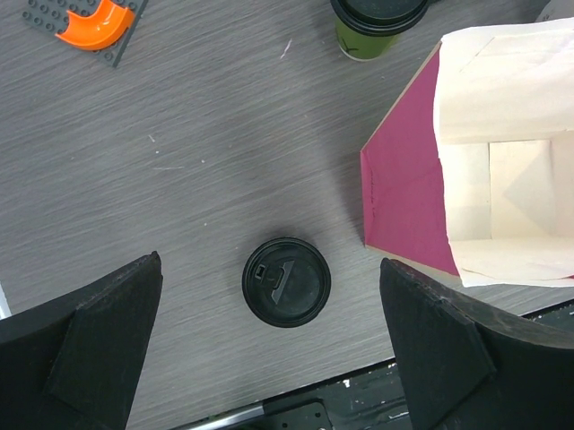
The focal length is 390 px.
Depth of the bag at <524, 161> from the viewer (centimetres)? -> 43.3 cm
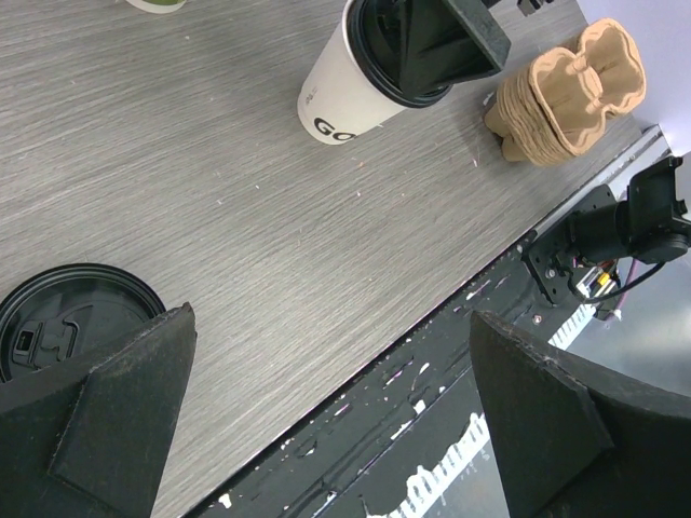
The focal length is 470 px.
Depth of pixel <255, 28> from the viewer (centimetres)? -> 40.1 cm
